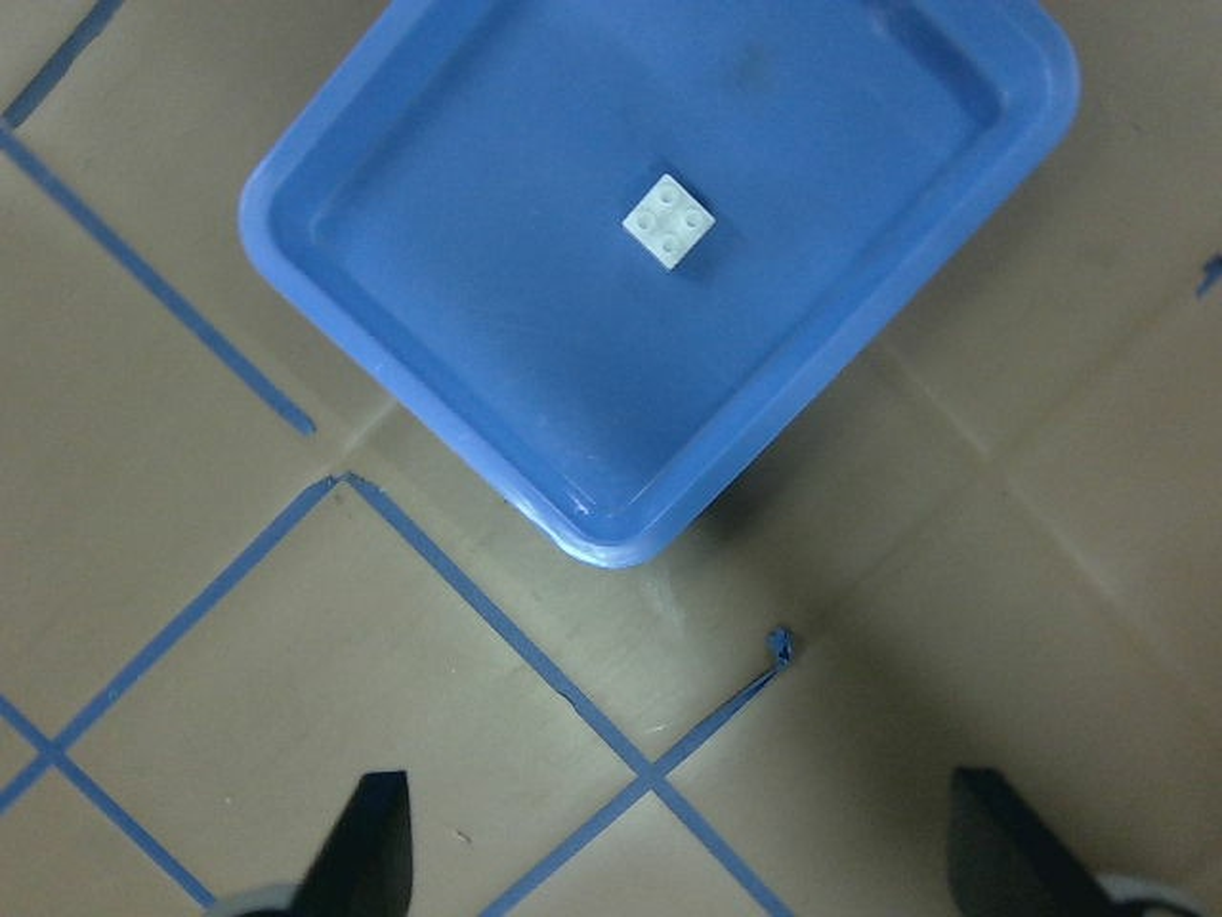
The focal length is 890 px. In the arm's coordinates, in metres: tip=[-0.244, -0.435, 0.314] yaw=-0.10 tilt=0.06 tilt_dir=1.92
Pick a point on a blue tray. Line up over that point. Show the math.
Blue tray: pixel (434, 211)
Where the gripper would land: (659, 538)
Offset right in the picture ~ -0.116 m
Offset up in the picture ~ 0.173 m
Picture right, in the arm's axes = (cos(yaw), sin(yaw)) = (cos(-0.10), sin(-0.10)) = (0.995, -0.100)
Picture up, in the arm's axes = (-sin(yaw), cos(yaw)) = (0.100, 0.995)
Move = offset right * picture right + offset up * picture up = -0.116 * (0.995, -0.100) + 0.173 * (0.100, 0.995) = (-0.098, 0.184) m
Target = tip + move = (-0.244, -0.435) + (-0.098, 0.184) = (-0.342, -0.251) m
Length of the move = sqrt((-0.098)**2 + 0.184**2) = 0.208 m
Lined up before moving (within 0.02 m)? 0.208 >= 0.02, so no
